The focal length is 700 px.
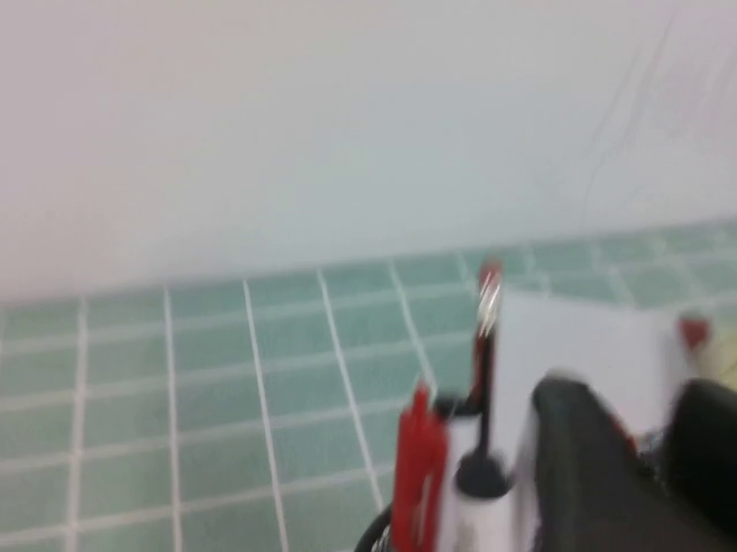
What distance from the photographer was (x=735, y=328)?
0.452m

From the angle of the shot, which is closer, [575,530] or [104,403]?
[575,530]

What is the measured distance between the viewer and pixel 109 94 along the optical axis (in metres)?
0.361

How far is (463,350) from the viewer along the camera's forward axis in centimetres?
43.5

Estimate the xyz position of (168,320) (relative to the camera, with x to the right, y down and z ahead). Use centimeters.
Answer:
(-12.2, 2.2, 44.4)

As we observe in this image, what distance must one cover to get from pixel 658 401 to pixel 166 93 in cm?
32.0

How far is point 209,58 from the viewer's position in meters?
0.357

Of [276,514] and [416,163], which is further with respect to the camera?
[416,163]

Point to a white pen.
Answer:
[479, 490]

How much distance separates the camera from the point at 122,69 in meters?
0.352

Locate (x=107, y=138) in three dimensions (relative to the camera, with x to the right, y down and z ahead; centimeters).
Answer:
(-13.7, -7.9, 37.9)

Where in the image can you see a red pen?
[418,467]

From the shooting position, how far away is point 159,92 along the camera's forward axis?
365 millimetres

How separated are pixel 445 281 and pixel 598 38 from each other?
0.180 m

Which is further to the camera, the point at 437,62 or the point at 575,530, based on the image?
the point at 437,62

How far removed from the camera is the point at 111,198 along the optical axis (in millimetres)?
407

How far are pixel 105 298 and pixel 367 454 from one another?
0.206 m

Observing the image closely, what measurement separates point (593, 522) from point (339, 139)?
0.362 m

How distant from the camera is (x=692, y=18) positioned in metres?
0.397
